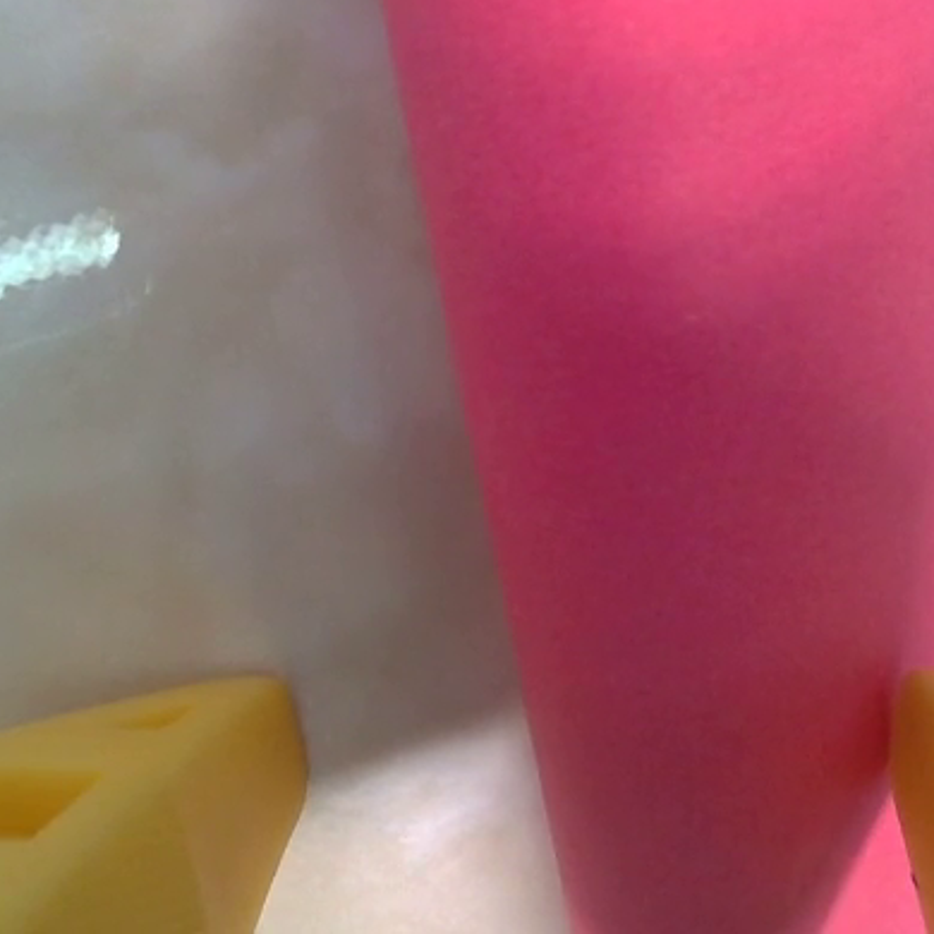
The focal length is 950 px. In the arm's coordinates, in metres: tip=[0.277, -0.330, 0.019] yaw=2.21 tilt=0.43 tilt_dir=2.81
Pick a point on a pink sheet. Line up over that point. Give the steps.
Pink sheet: at (777, 70)
Going straight down, the gripper lands at: (586, 703)
Offset right in the image ≈ 0.017 m
Offset up in the image ≈ 0.062 m
Image right, in the arm's axes = (cos(yaw), sin(yaw)) = (cos(2.21), sin(2.21)) = (-0.597, 0.803)
Image up, in the arm's axes = (-sin(yaw), cos(yaw)) = (-0.803, -0.597)
Move = offset right × image right + offset up × image up = 0.017 × (-0.597, 0.803) + 0.062 × (-0.803, -0.597) = (-0.060, -0.023) m
Target = tip + move = (0.277, -0.330) + (-0.060, -0.023) = (0.217, -0.353) m
Distance to move = √((-0.060)² + (-0.023)²) = 0.064 m
Lined up before the move (within 0.02 m)? 0.064 ≥ 0.02, so no
